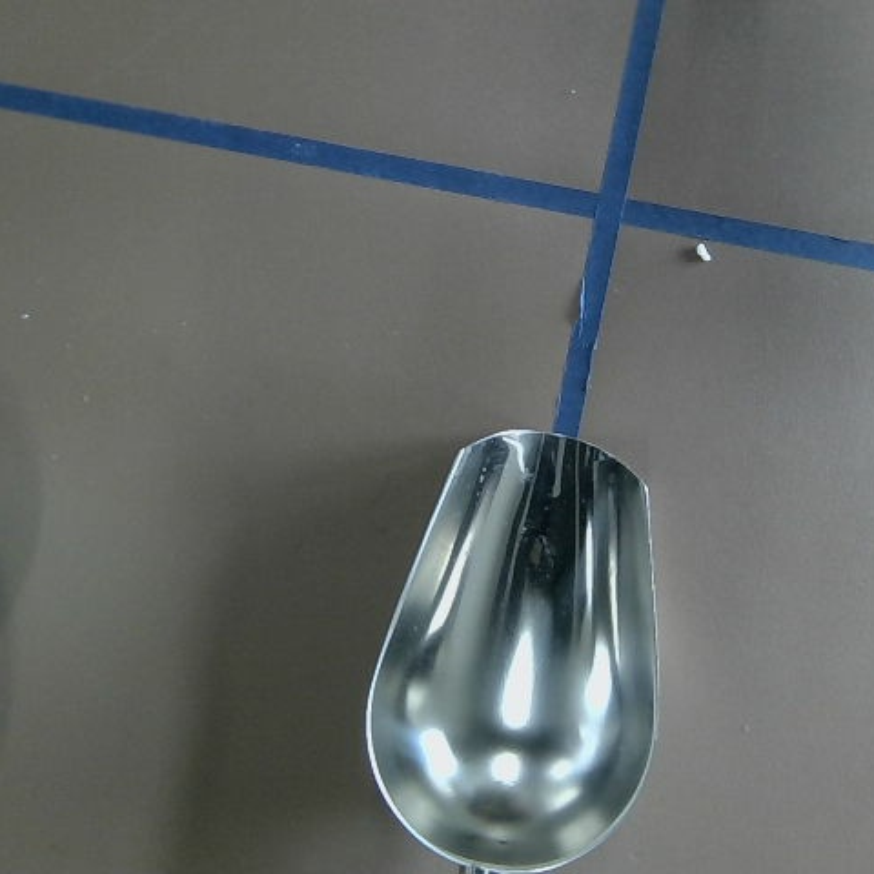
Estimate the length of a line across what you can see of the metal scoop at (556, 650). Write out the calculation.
Actual size ~ 9.9 cm
Edges: (383, 650), (656, 650)
Apparent size = 656 - 383 = 273 px
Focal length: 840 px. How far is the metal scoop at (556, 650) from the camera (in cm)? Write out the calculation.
Depth = focal length * actual size / apparent size = 840 * 9.9 / 273 = 30.5 cm
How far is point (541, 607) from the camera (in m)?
0.301
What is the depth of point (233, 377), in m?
0.326
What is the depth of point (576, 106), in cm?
32.4
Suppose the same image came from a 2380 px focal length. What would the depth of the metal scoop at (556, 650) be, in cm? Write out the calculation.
Depth = focal length * actual size / apparent size = 2380 * 9.9 / 273 = 86.3 cm
